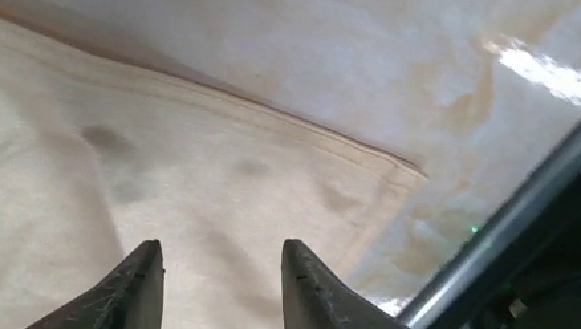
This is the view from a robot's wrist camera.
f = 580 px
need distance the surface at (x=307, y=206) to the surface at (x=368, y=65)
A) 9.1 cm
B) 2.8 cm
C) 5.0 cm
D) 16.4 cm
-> C
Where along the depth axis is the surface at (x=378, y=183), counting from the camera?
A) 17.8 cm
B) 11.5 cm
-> A
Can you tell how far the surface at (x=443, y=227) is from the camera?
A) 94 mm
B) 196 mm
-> B
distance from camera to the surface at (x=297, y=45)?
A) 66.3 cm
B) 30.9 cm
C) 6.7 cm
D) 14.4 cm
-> D
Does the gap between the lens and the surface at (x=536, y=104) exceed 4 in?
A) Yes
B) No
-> A
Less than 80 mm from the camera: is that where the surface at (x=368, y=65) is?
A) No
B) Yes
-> A
